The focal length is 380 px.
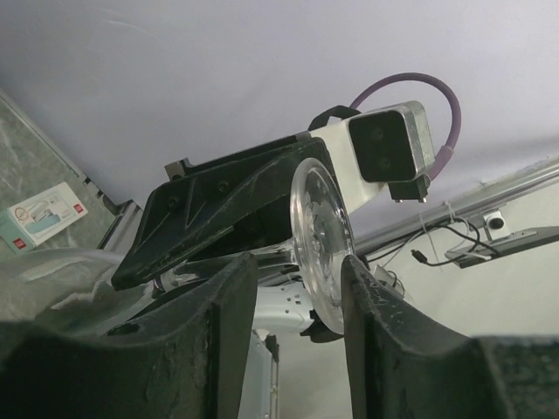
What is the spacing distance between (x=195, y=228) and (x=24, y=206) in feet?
1.39

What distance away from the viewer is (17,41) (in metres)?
0.58

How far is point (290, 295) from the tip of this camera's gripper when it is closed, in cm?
40.6

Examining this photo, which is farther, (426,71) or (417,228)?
(417,228)

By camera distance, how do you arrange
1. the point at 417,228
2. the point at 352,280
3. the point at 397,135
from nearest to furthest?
1. the point at 352,280
2. the point at 397,135
3. the point at 417,228

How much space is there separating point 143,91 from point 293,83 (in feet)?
0.78

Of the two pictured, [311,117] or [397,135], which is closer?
[397,135]

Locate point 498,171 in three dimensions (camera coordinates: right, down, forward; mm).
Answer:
(417, -73, 681)

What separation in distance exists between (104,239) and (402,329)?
2.126ft

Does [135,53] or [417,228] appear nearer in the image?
[135,53]

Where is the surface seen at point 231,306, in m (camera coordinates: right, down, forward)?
(-0.012, 0.026, 0.101)

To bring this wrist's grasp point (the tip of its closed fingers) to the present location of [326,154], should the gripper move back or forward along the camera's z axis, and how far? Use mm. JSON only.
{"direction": "forward", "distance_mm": 58}

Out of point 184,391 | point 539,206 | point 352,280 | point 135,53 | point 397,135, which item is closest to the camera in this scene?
point 184,391

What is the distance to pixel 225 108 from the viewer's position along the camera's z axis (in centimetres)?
63.0

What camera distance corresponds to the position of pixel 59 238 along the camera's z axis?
559 mm

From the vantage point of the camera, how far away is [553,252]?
40.04 inches

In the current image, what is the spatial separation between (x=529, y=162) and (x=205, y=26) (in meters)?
0.62

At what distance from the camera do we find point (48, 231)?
51.1cm

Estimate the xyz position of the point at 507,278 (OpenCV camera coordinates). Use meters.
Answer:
(0.697, 0.213, 1.089)

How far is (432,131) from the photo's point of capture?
0.64 m

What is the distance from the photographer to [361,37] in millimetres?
563

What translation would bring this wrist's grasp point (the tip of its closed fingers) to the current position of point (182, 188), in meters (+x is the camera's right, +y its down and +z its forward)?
(-0.060, -0.030, 0.064)

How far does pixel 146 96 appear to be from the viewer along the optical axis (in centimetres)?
62.3

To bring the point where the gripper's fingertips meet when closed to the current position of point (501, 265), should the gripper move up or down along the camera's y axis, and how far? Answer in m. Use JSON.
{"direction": "down", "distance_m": 0.148}

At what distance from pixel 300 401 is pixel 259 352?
762 millimetres

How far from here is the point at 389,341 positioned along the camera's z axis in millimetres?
62

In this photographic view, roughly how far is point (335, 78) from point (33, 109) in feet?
1.58
